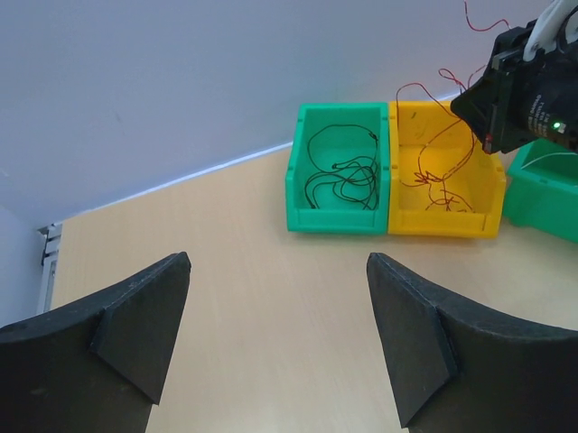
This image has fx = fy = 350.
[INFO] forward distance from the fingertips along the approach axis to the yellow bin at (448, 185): 25.0 centimetres
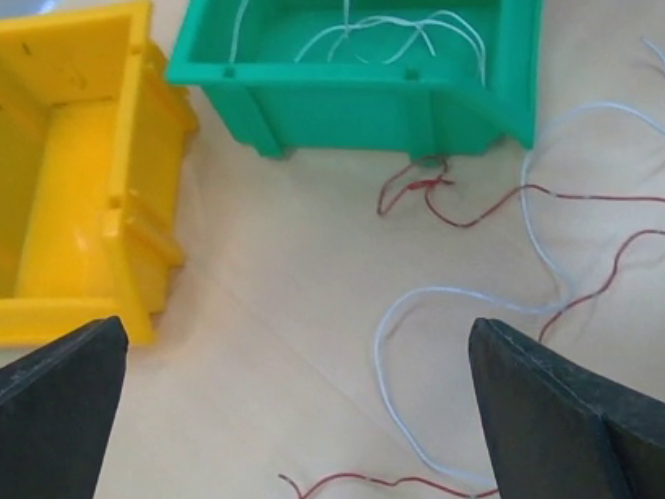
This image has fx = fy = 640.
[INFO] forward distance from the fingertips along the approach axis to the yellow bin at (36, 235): 17.8 centimetres
